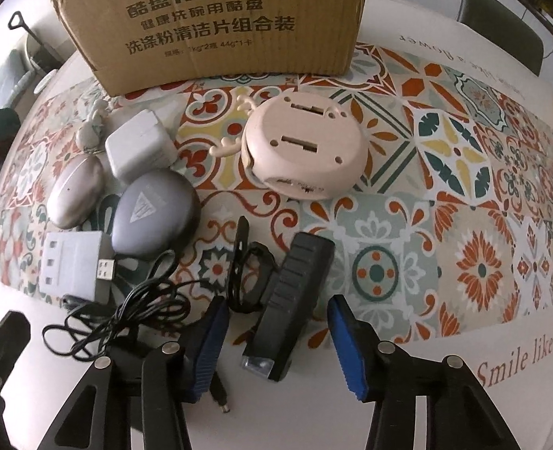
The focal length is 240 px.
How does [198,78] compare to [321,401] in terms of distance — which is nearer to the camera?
[321,401]

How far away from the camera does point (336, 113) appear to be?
0.125 m

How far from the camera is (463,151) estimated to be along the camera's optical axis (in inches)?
6.15

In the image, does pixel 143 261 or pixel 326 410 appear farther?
pixel 143 261

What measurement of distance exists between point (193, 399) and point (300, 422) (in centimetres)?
8.3

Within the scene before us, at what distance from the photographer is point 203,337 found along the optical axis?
82 millimetres

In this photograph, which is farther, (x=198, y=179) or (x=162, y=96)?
(x=162, y=96)

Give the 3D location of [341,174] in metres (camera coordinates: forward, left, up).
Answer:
(0.117, -0.032, 0.025)

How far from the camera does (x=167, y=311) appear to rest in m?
0.117

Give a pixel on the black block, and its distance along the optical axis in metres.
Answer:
[290, 303], 0.101 metres

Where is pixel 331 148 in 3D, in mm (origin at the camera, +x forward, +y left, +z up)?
(118, -28, 39)

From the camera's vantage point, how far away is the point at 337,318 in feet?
0.332

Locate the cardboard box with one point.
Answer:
(212,27)

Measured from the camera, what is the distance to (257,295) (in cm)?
12.6

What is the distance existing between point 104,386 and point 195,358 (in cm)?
3.4

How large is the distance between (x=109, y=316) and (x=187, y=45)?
0.197 metres

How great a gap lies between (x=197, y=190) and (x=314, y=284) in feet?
0.306

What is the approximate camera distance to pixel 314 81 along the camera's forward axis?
0.178 m

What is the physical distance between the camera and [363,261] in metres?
0.131
